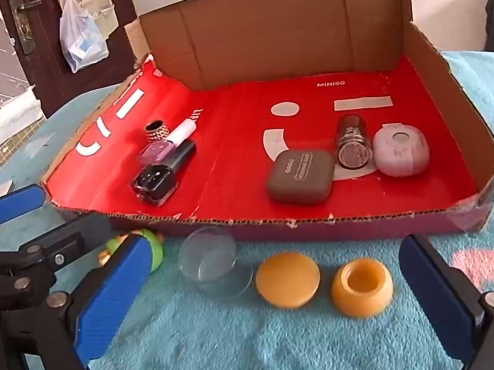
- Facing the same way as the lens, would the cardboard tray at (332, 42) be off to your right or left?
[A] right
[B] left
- A
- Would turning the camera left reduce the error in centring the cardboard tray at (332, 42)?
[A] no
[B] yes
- A
